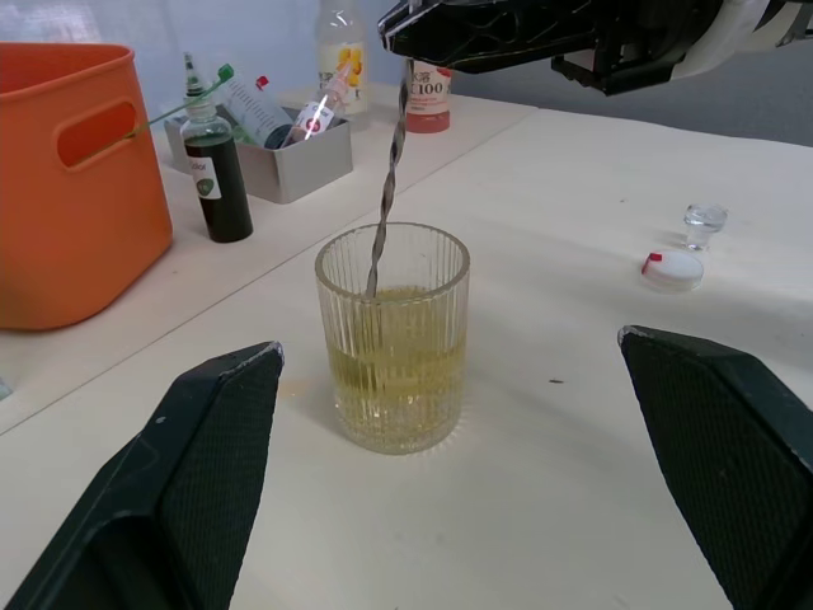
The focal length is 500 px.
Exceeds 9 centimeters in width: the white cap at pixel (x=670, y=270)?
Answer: no
